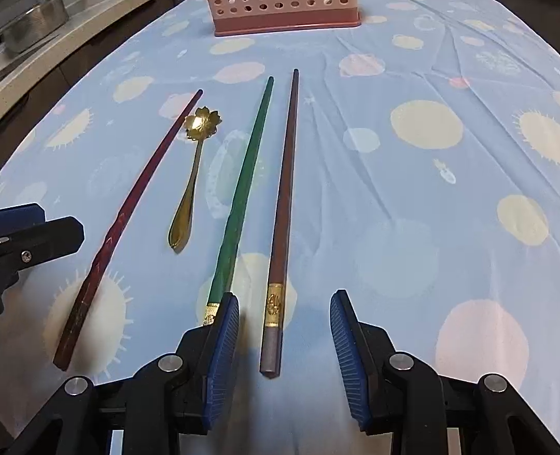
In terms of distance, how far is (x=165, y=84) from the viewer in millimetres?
289

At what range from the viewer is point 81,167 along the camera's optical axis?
0.232m

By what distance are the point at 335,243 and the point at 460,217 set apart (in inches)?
2.68

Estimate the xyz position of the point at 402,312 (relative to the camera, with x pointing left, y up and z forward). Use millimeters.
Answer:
(-52, -36, 126)

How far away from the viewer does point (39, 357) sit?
5.28 inches

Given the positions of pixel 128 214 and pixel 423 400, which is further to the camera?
pixel 128 214

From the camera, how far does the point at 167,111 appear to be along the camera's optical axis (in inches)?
9.99

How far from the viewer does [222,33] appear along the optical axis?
1.151 ft

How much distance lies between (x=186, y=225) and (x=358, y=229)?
3.59 inches

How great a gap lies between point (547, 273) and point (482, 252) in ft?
0.134

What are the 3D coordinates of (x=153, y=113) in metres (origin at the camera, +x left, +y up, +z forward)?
(0.112, 0.100, 0.256)

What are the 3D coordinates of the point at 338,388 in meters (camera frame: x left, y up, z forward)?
(-0.023, -0.062, 0.112)

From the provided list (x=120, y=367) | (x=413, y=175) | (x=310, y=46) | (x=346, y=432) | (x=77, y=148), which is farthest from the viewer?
(x=310, y=46)

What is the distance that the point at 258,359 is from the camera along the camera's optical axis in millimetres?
124

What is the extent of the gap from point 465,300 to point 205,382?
0.368 ft

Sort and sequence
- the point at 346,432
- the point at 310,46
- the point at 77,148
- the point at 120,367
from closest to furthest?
the point at 346,432
the point at 120,367
the point at 77,148
the point at 310,46

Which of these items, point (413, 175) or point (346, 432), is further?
point (413, 175)

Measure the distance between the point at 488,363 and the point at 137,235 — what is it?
19.1 cm

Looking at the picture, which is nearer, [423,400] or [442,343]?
[423,400]

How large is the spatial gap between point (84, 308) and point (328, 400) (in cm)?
13.4

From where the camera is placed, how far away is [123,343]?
0.444ft

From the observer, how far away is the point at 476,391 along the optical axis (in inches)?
2.62

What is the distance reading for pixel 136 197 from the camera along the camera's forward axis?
19.4 cm
